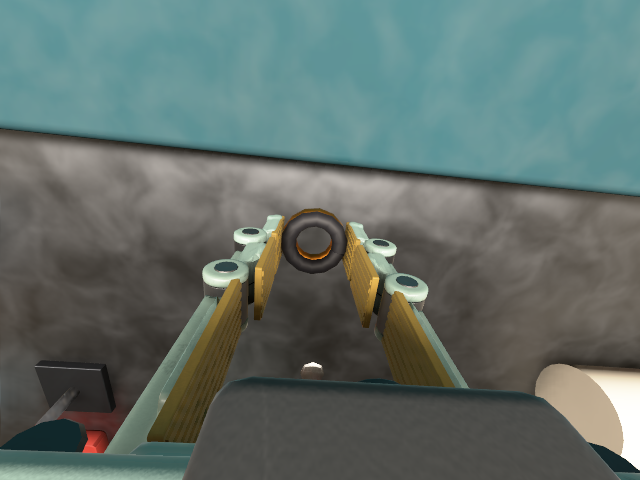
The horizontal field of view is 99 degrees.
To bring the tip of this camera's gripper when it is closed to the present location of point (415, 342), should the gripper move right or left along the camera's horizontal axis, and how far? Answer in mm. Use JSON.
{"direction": "right", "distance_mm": 39}

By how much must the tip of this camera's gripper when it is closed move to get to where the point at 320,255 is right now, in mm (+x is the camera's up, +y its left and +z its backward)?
(-6, -5, -20)

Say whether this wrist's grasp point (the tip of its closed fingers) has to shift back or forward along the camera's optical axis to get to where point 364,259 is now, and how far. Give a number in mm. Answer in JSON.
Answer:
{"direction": "back", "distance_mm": 47}

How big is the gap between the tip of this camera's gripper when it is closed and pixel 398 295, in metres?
0.092

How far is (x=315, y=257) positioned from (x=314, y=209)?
1.58 inches

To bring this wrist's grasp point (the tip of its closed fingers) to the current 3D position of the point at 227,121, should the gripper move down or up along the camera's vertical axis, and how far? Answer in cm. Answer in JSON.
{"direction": "up", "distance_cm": 11.2}

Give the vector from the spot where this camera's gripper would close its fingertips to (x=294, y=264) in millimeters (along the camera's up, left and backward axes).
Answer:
(-12, 15, -6)

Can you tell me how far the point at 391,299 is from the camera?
0.130 metres

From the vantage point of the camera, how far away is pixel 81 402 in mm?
409

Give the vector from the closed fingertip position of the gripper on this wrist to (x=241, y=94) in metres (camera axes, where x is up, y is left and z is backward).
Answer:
(0.132, 0.063, -0.031)

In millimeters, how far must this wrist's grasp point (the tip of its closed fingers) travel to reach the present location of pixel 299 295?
173

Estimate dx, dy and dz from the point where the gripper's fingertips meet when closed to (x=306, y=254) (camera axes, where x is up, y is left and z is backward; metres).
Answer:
(-0.005, 0.007, -0.020)

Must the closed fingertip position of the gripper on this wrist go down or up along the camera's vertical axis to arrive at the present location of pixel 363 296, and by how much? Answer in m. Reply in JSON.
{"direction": "down", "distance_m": 0.025}

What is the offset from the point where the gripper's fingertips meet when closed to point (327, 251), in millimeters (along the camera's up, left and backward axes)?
(-3, -11, -19)

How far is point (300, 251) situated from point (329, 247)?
0.078 ft

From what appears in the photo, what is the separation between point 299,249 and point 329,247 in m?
0.025

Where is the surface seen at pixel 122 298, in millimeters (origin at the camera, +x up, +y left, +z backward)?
(-76, 258, -358)

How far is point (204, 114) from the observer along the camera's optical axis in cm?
24.2

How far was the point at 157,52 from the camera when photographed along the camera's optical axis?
22.4 cm

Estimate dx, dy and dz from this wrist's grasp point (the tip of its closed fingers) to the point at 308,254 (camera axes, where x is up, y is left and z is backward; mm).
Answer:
(-5, 5, -21)
